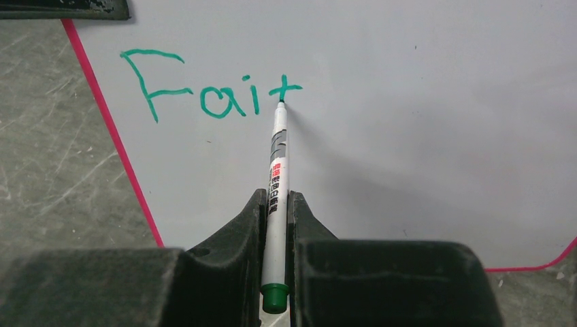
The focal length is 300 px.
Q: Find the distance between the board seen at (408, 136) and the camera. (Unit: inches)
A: 8.6
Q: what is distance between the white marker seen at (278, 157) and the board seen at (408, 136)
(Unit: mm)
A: 116
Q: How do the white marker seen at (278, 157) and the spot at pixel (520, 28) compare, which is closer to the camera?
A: white marker seen at (278, 157)
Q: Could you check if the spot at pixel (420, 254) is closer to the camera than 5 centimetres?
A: yes
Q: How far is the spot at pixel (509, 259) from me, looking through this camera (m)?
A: 0.313
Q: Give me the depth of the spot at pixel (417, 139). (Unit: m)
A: 0.219
